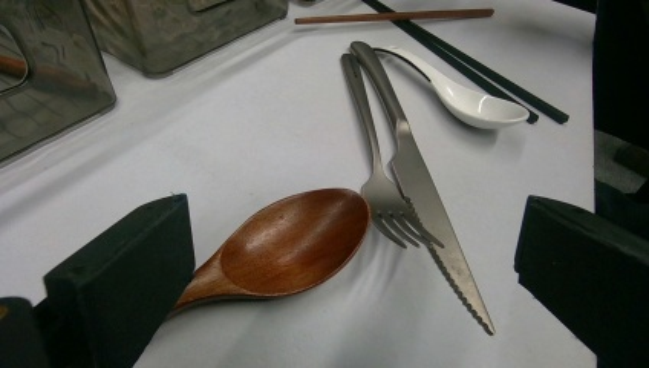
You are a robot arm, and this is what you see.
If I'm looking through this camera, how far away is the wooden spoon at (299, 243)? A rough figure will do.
Somewhere near 14 centimetres.
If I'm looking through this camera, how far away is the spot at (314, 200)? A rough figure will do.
Somewhere near 15 centimetres.
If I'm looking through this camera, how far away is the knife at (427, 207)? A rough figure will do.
Somewhere near 17 centimetres.
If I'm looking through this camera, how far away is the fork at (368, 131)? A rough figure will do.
Somewhere near 20 centimetres.
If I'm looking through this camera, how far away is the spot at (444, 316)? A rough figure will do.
Somewhere near 14 centimetres.
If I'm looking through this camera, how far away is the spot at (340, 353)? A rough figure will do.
Somewhere near 12 centimetres.
